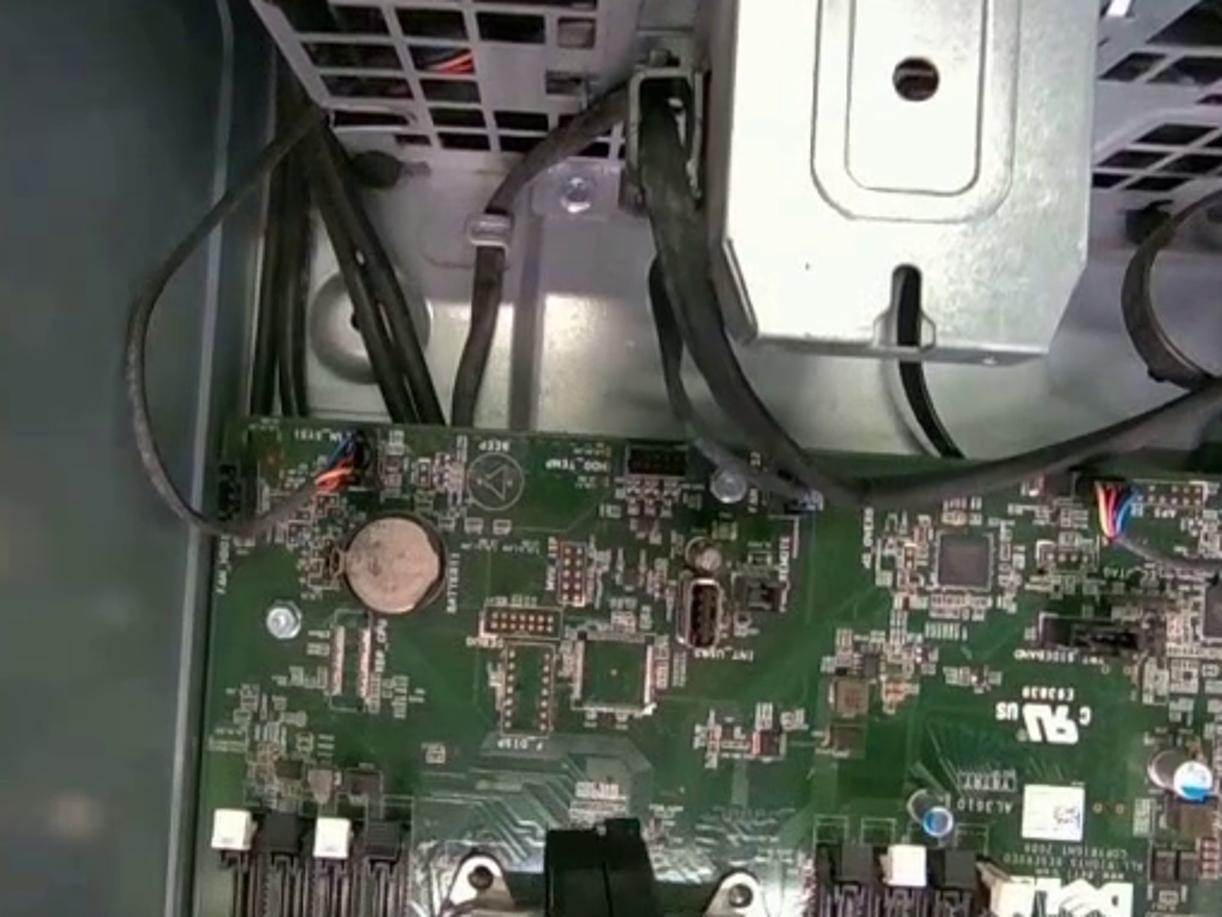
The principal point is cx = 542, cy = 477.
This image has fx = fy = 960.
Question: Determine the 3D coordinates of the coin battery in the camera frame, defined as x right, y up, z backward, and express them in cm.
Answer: [-3.2, -1.9, -20.1]

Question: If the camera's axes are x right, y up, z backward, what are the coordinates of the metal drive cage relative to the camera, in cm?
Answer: [4.9, 4.9, -12.5]

